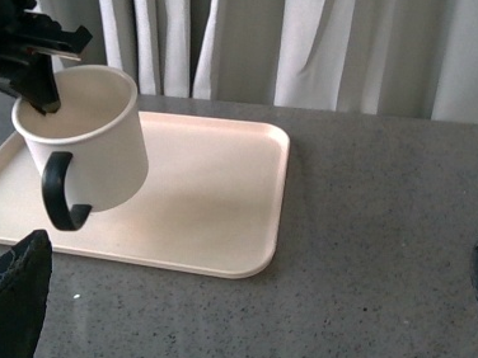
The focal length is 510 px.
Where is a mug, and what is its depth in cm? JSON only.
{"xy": [88, 152], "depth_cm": 35.9}
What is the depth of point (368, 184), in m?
0.503
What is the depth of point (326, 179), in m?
0.509
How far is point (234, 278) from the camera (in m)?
0.401
